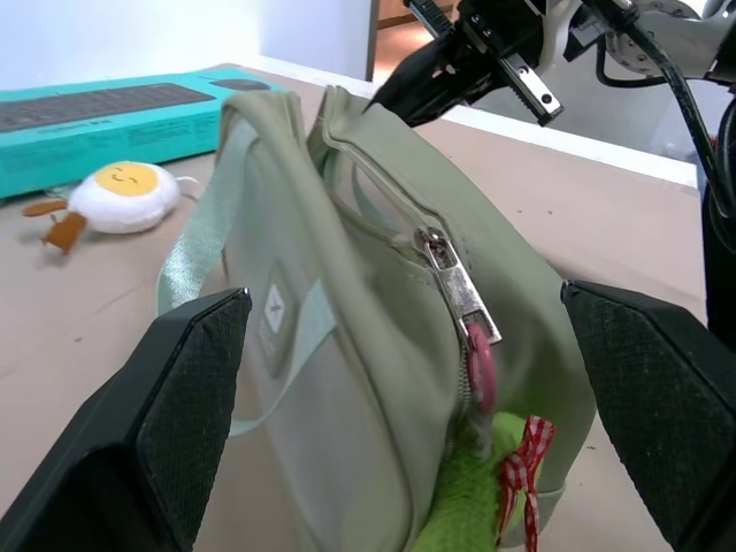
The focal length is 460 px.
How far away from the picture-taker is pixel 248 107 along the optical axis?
0.192 metres

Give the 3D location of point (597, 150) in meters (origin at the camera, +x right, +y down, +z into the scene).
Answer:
(0.331, -0.184, 0.649)

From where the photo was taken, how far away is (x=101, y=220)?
33.9cm

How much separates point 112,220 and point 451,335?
1.047ft

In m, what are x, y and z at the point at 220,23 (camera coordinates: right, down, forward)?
(-0.260, -0.448, 0.789)

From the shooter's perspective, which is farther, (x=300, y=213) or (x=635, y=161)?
(x=635, y=161)

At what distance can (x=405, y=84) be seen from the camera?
27.0 centimetres

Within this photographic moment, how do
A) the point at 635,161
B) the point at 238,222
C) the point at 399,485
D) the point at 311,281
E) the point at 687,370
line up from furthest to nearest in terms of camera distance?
the point at 635,161 → the point at 238,222 → the point at 311,281 → the point at 399,485 → the point at 687,370

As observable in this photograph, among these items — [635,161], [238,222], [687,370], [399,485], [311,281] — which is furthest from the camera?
[635,161]

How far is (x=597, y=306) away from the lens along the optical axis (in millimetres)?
89

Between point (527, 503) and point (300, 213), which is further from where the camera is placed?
point (300, 213)

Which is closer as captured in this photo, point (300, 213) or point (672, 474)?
point (672, 474)

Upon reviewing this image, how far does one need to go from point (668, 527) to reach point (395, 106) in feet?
0.831

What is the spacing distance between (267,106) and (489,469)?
0.538 feet

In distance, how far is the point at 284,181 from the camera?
0.539 feet

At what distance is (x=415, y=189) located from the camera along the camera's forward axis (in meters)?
0.141

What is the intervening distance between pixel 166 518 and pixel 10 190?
435mm

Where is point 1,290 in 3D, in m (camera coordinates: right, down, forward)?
(-0.254, 0.009, 0.310)

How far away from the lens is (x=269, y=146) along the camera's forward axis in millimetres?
178

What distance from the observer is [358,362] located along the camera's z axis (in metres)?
0.116

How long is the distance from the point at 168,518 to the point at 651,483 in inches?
2.89

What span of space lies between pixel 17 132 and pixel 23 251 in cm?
12.2

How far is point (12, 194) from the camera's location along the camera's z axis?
382 millimetres
